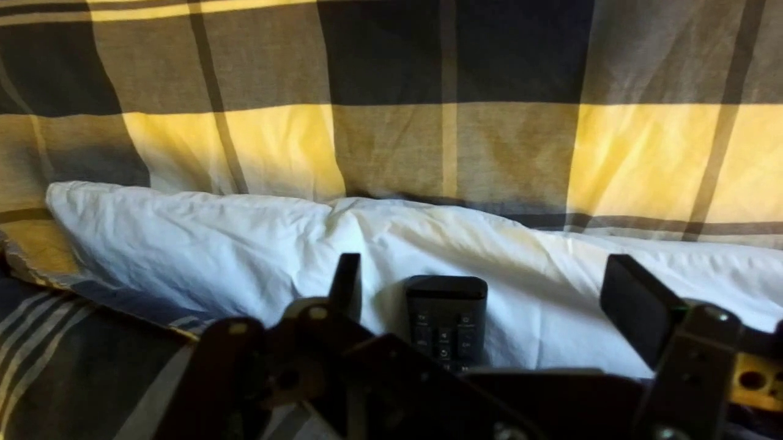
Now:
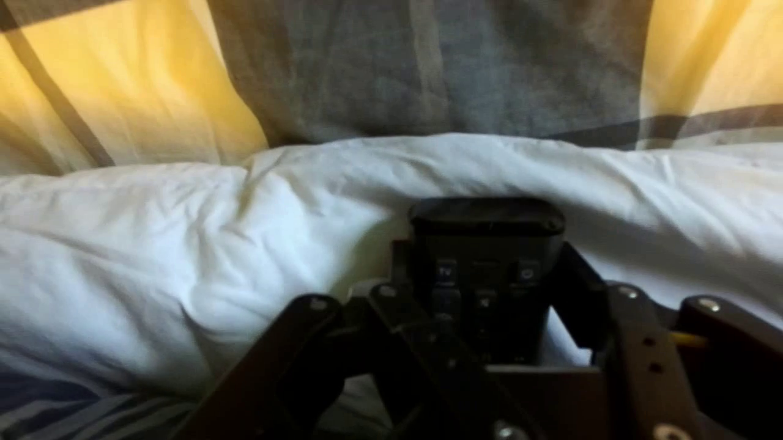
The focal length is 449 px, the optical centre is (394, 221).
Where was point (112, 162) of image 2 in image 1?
[247, 190]
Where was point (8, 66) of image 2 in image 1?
[206, 129]
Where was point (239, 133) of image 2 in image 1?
[330, 185]
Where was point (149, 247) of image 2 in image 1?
[276, 245]
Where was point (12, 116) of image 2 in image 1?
[197, 155]
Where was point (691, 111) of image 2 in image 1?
[594, 213]
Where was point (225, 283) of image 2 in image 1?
[317, 272]
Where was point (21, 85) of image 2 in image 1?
[210, 140]
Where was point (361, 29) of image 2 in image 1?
[414, 142]
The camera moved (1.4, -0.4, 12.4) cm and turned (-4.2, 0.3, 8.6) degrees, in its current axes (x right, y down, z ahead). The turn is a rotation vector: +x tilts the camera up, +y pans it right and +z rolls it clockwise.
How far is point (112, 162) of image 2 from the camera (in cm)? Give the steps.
Match in image 1: (247, 190)
Lens distortion: small
With the camera's turn undone = (247, 190) rotated by (4.2, -0.3, -8.6) degrees = (238, 180)
Shift in x = 238 − 112 = 126 px
Pixels from centre = 238 − 394 = -156 px
Depth = (focal length × move right − pixels from centre × move ahead) ÷ shift = (449 × 1.4 − (-156) × 12.4) ÷ 126 = (628.6 − (-1934.4)) ÷ 126 = 2563 ÷ 126 = 20.3 cm
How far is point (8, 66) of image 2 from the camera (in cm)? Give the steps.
Match in image 1: (206, 129)
Lens distortion: small
With the camera's turn undone = (206, 129) rotated by (4.2, -0.3, -8.6) degrees = (186, 124)
Shift in x = 186 − 8 = 178 px
Pixels from centre = 186 − 394 = -208 px
Depth = (focal length × move right − pixels from centre × move ahead) ÷ shift = (449 × 1.4 − (-208) × 12.4) ÷ 178 = (628.6 − (-2579.2)) ÷ 178 = 3207.8 ÷ 178 = 18.0 cm
